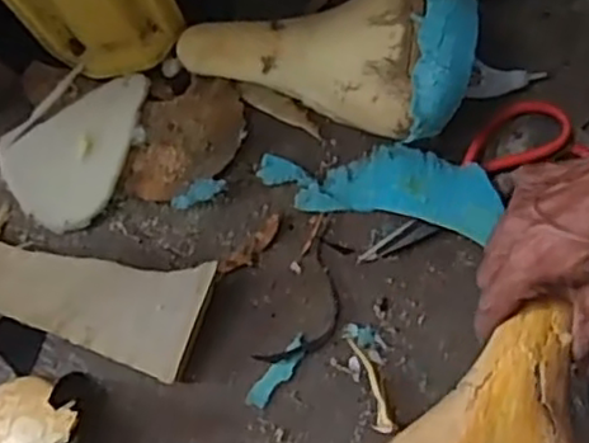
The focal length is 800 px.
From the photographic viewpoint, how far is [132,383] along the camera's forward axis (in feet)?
2.088

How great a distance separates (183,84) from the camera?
68.2cm

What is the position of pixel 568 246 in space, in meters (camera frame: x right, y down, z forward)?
(0.156, 0.015, 0.438)

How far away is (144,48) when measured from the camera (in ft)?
2.192

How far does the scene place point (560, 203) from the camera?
1.481ft

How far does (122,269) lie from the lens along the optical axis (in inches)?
24.73

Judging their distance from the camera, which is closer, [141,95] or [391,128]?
[391,128]

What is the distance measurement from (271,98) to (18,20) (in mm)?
198

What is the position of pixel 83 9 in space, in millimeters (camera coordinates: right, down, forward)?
(-155, -160, 626)

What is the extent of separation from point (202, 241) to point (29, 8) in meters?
0.215

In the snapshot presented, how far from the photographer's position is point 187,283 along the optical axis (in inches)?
24.46

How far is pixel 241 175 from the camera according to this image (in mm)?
665

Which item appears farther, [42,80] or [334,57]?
[42,80]

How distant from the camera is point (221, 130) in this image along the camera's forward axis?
66.2 centimetres

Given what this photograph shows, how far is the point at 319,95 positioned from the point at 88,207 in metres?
0.204

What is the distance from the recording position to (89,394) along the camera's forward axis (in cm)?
63.7

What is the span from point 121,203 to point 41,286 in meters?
0.088

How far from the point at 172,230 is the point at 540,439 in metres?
0.339

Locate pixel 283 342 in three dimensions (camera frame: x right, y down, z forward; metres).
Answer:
(-0.006, 0.094, 0.633)

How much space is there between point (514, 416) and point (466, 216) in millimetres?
199
